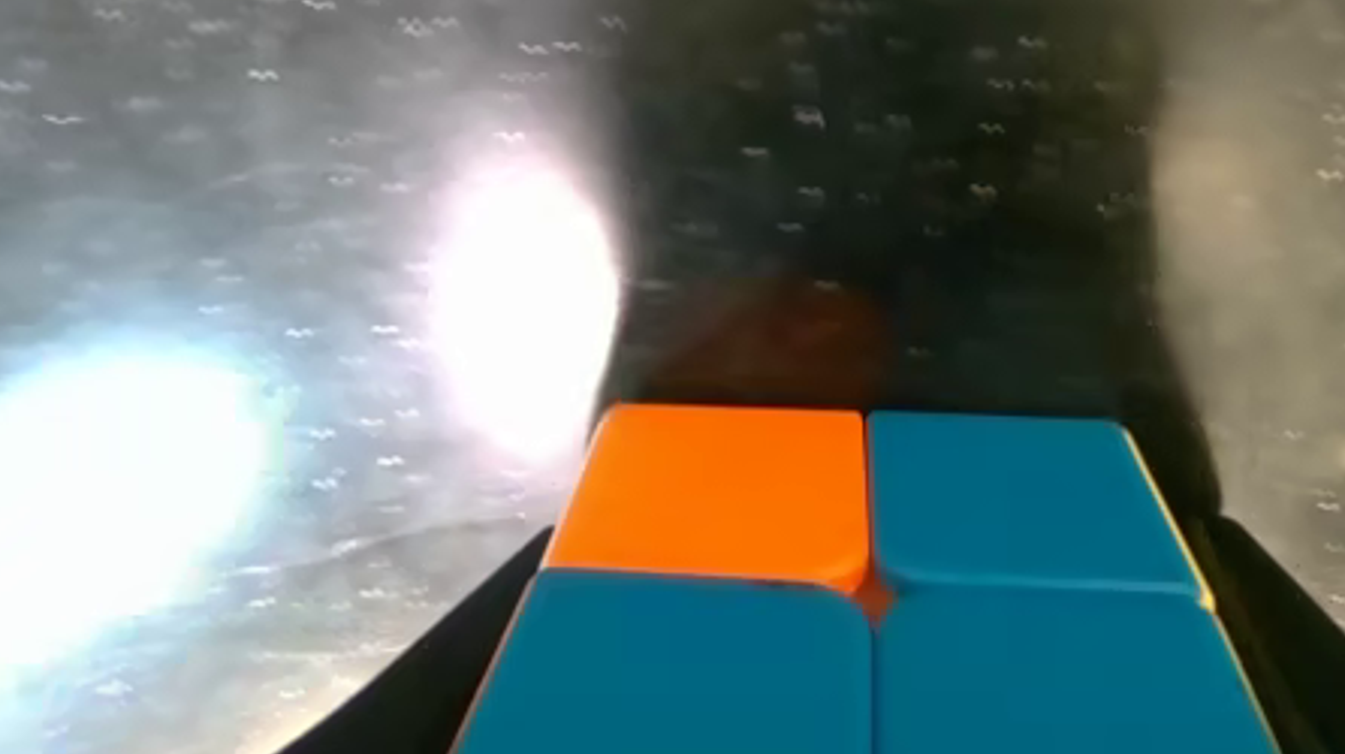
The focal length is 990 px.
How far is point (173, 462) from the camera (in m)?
0.11
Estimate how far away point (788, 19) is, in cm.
8.5
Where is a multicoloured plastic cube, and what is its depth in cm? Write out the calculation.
Pixel: (978, 628)
Endpoints: (529, 594), (1207, 594)
Size in pixels = 1207 - 529 = 678 px
Actual size ~ 5.1 cm
Distance = focal length * actual size / size in pixels = 990 * 5.1 / 678 = 7.4 cm
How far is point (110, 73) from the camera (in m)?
0.09
